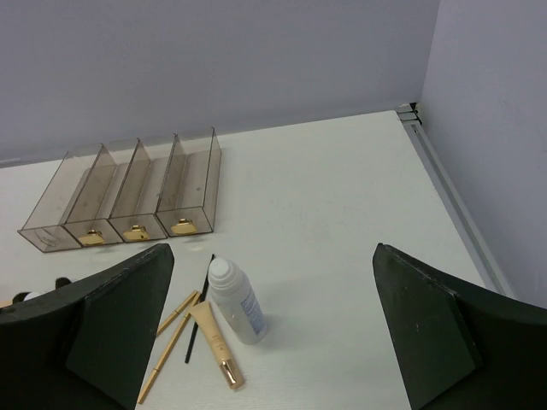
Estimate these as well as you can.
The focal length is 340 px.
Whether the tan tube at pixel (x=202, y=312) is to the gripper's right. No
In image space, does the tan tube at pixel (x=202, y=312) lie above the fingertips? No
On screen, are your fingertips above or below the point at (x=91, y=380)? Above
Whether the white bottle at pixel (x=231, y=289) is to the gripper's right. No
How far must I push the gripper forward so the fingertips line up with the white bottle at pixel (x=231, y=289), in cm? Roughly 7.4 cm
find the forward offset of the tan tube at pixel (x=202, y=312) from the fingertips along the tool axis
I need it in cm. Roughly 10.9 cm
